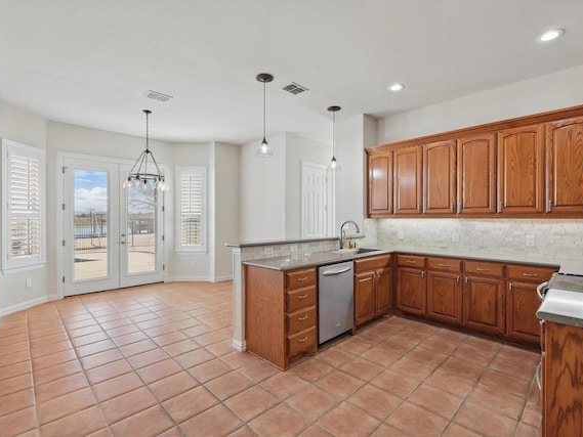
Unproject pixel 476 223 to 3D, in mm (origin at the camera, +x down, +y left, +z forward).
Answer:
(63, -2330, 3782)

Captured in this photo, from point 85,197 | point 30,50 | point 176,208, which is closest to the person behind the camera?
point 30,50

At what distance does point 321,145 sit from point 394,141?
7.54 feet

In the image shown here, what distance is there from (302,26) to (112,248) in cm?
507

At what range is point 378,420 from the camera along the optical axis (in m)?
2.02

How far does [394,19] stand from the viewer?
238 cm

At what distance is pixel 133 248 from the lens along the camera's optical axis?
19.6 feet

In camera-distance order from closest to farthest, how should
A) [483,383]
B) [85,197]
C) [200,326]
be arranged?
[483,383]
[200,326]
[85,197]

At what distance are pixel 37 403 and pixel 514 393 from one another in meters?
3.52

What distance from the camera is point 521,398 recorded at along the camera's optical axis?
220cm

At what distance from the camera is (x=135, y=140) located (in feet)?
19.6

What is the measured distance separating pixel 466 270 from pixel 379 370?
1.56m

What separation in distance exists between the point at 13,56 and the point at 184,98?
5.33 ft

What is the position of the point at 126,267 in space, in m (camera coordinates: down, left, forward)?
(0.92, 3.06, 5.88)

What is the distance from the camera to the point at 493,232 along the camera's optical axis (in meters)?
3.65

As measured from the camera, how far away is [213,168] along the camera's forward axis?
21.0ft

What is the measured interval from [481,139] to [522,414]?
2.73 meters

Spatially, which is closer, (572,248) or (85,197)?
(572,248)

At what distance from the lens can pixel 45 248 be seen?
5004 millimetres

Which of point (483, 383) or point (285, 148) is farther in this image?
point (285, 148)

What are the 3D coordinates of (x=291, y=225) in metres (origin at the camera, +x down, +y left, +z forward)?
(0.13, -0.01, 5.81)

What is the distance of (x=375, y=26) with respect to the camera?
2459mm

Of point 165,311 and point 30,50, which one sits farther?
point 165,311
